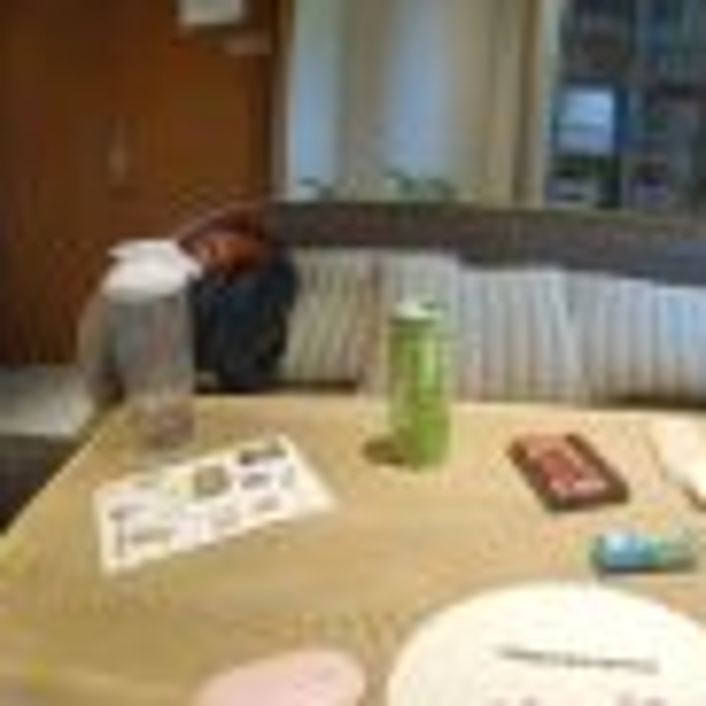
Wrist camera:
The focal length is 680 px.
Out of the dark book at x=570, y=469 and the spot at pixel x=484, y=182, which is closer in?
the dark book at x=570, y=469
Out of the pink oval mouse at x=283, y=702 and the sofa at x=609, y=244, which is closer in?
the pink oval mouse
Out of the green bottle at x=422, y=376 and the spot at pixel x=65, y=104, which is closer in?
the green bottle at x=422, y=376
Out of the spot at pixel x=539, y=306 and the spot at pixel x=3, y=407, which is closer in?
the spot at pixel x=539, y=306
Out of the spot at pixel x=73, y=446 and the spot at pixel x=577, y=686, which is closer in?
the spot at pixel x=577, y=686
